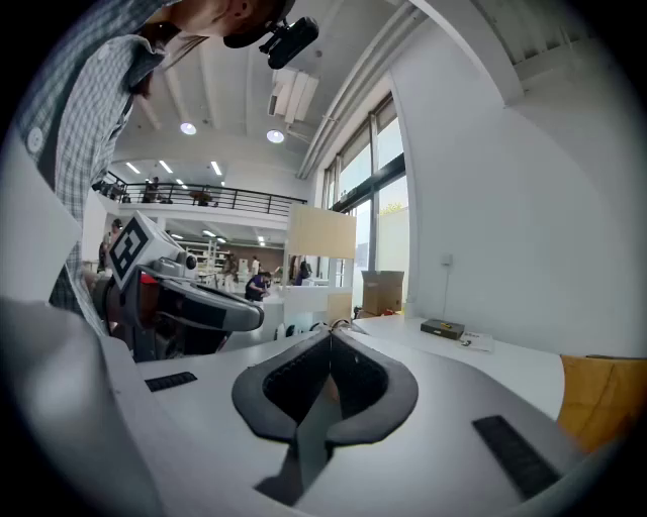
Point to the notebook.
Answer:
(477, 343)

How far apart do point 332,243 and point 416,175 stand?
1312mm

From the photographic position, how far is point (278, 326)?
5.412ft

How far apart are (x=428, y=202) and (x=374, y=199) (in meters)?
1.282

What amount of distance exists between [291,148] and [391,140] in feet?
14.496

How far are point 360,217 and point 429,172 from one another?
1.717 metres

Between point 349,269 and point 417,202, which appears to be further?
point 349,269

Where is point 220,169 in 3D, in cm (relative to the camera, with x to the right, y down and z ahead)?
(-391.8, -310.5, 446.0)

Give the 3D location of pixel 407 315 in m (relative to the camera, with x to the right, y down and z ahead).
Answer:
(0.642, 0.498, 1.102)

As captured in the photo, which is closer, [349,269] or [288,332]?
[288,332]

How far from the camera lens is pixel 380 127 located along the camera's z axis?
2.514 meters

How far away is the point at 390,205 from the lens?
2.195 m

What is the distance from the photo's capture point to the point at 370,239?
2.433 m

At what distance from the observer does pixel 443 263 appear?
1049 mm

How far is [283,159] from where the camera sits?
17.541 ft

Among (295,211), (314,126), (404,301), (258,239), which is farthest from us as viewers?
(258,239)

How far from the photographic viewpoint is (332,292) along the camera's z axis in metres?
2.055

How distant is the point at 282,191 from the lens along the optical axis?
5408mm
